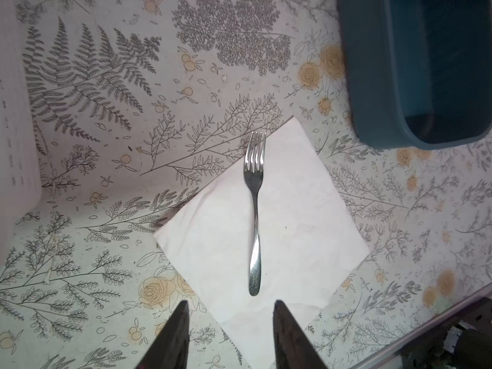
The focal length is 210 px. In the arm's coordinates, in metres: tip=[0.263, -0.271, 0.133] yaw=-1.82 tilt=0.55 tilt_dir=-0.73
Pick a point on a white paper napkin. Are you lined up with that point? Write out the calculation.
White paper napkin: at (313, 246)
Where the gripper would land: (198, 250)
Gap right in the image ≈ 0.140 m
Gap up in the image ≈ -0.007 m
Image right, in the arm's axes = (cos(yaw), sin(yaw)) = (cos(-1.82), sin(-1.82)) = (-0.247, -0.969)
Image up, in the arm's axes = (-sin(yaw), cos(yaw)) = (0.969, -0.247)
Move = gap right × image right + gap up × image up = 0.140 × (-0.247, -0.969) + (-0.007) × (0.969, -0.247) = (-0.041, -0.134) m
Target = tip + move = (0.263, -0.271) + (-0.041, -0.134) = (0.222, -0.405) m
Distance to move = √((-0.041)² + (-0.134)²) = 0.140 m
Lined up (within 0.02 m)? 0.140 ≥ 0.02, so no
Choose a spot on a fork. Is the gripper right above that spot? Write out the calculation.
Fork: at (256, 146)
Where the gripper would land: (198, 250)
Gap right in the image ≈ 0.065 m
Gap up in the image ≈ 0.101 m
Image right, in the arm's axes = (cos(yaw), sin(yaw)) = (cos(-1.82), sin(-1.82)) = (-0.247, -0.969)
Image up, in the arm's axes = (-sin(yaw), cos(yaw)) = (0.969, -0.247)
Move = gap right × image right + gap up × image up = 0.065 × (-0.247, -0.969) + 0.101 × (0.969, -0.247) = (0.082, -0.088) m
Target = tip + move = (0.263, -0.271) + (0.082, -0.088) = (0.345, -0.359) m
Distance to move = √(0.082² + (-0.088)²) = 0.120 m
Lined up (within 0.02 m)? 0.120 ≥ 0.02, so no
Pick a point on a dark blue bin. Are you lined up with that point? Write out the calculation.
Dark blue bin: at (420, 46)
Where the gripper would land: (198, 250)
Gap right in the image ≈ 0.310 m
Gap up in the image ≈ 0.245 m
Image right, in the arm's axes = (cos(yaw), sin(yaw)) = (cos(-1.82), sin(-1.82)) = (-0.247, -0.969)
Image up, in the arm's axes = (-sin(yaw), cos(yaw)) = (0.969, -0.247)
Move = gap right × image right + gap up × image up = 0.310 × (-0.247, -0.969) + 0.245 × (0.969, -0.247) = (0.161, -0.361) m
Target = tip + move = (0.263, -0.271) + (0.161, -0.361) = (0.424, -0.632) m
Distance to move = √(0.161² + (-0.361)²) = 0.395 m
Lined up (within 0.02 m)? 0.395 ≥ 0.02, so no
